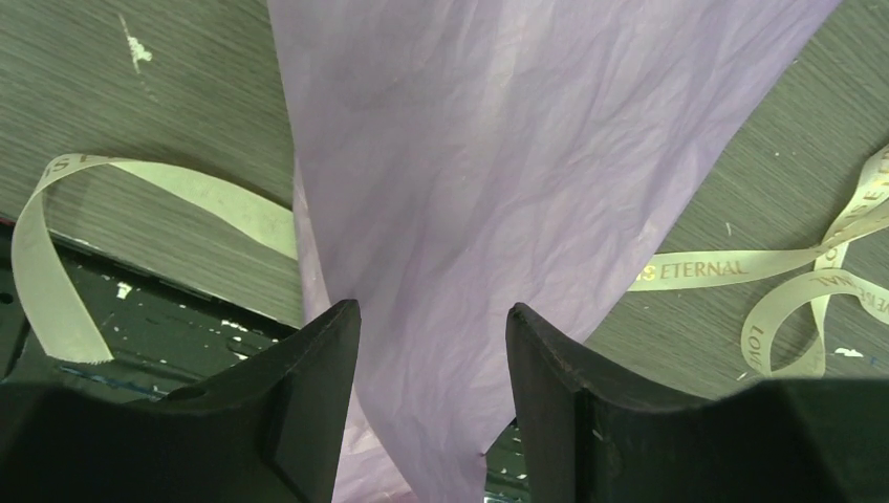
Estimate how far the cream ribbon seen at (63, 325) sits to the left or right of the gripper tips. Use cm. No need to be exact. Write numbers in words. Left by nineteen centimetres
